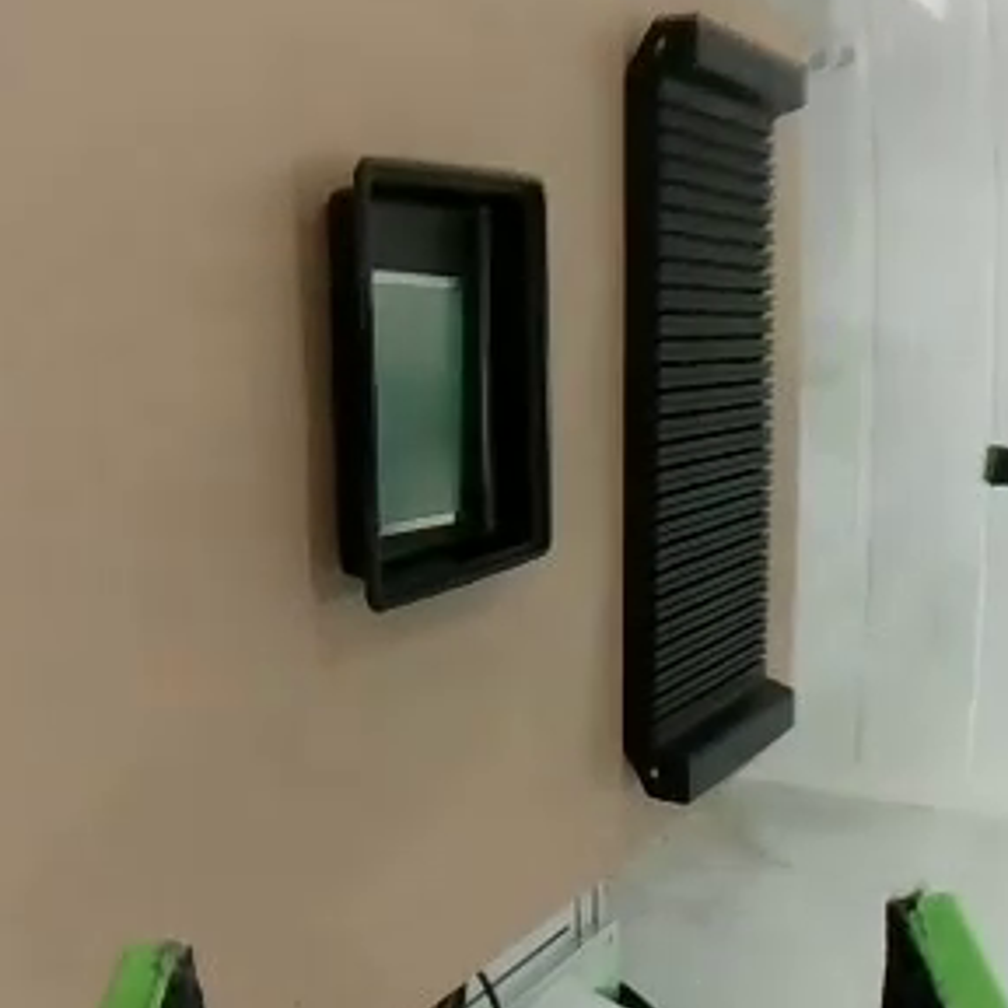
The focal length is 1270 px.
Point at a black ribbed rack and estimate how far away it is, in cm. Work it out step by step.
Pixel: (705, 92)
Endpoints: (710, 785), (716, 26)
Apparent span = √((716 - 710)² + (785 - 26)²) = 759 px
True span ≈ 47.4 cm
Depth = focal length · true span / apparent span = 1270 · 47.4 / 759 = 79.3 cm
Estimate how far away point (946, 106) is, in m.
1.848
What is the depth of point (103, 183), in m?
0.412
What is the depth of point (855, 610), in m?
1.998
